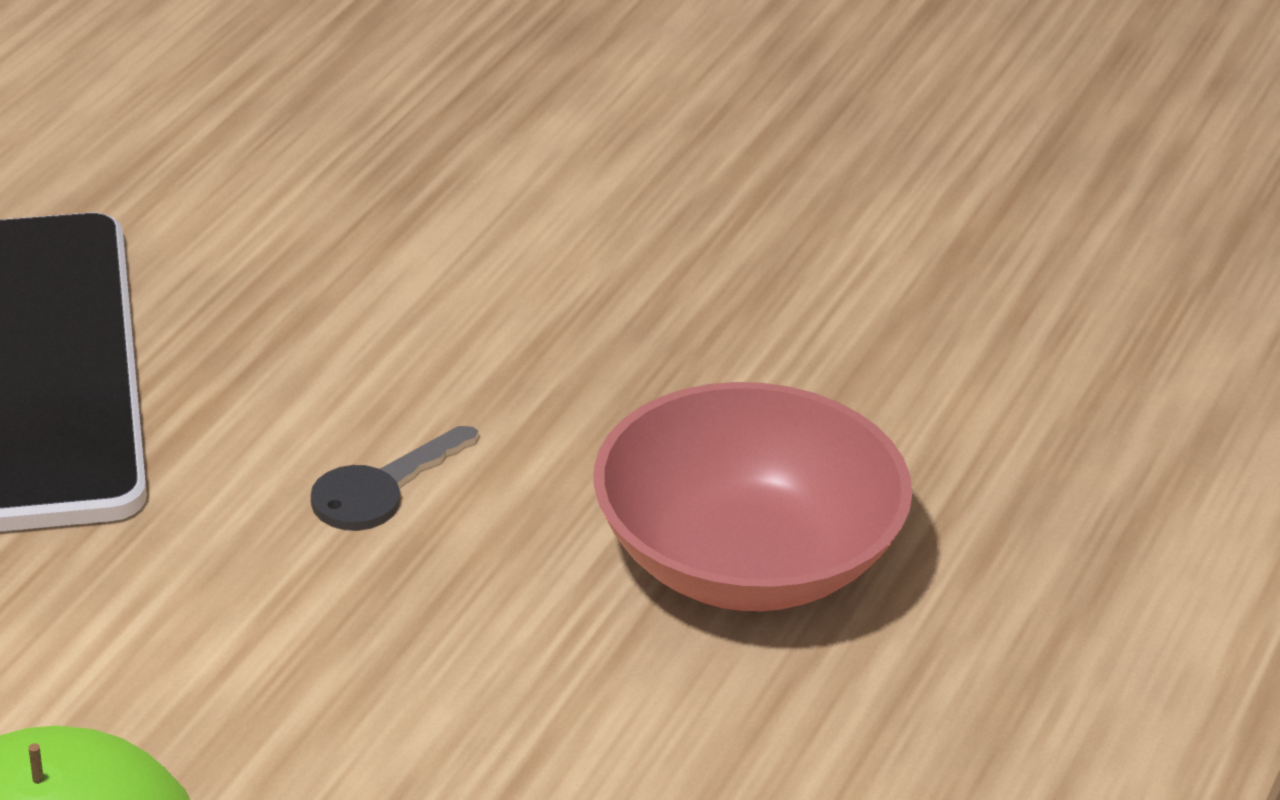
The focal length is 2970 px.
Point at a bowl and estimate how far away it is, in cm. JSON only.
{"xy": [752, 493], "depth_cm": 84.6}
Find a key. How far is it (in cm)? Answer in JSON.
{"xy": [377, 487], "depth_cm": 84.4}
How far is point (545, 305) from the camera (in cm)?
92.0
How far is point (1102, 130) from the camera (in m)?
1.010
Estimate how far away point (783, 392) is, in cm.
84.5
